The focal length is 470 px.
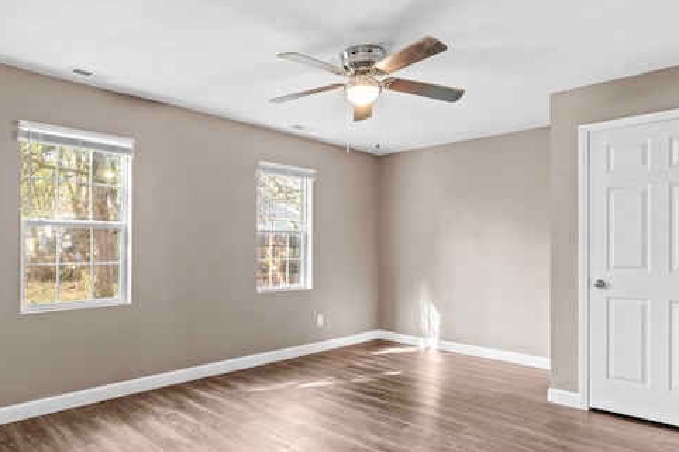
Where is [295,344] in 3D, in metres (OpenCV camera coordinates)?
(-0.51, 1.33, 5.31)

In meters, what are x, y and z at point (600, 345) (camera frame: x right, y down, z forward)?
(1.98, 0.91, 3.82)

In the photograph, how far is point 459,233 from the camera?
5.78 meters

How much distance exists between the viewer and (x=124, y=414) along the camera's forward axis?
133 inches

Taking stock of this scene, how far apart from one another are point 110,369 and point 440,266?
12.6 ft

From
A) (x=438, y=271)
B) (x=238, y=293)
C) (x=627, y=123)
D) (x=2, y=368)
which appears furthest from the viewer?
(x=438, y=271)

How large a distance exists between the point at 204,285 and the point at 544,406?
3054 millimetres

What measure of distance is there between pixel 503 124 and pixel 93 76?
12.8 ft

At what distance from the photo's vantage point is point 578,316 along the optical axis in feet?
12.9

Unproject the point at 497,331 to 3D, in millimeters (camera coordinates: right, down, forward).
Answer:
(1734, 1165, 5431)

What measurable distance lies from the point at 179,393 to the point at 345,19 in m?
3.17

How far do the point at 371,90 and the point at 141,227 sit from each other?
2326 millimetres

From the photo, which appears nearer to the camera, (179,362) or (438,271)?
(179,362)

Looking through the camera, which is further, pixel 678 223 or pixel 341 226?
pixel 341 226

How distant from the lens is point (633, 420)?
3662 millimetres

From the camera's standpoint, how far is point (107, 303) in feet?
12.3

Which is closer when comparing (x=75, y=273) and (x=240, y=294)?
(x=75, y=273)

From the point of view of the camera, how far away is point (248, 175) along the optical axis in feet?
15.9

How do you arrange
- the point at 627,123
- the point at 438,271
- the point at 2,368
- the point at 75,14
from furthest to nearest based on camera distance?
1. the point at 438,271
2. the point at 627,123
3. the point at 2,368
4. the point at 75,14

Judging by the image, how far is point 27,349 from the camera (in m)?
3.25

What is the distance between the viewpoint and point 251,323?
484 centimetres

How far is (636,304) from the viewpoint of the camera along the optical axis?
3.69 metres

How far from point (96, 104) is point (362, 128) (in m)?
2.65
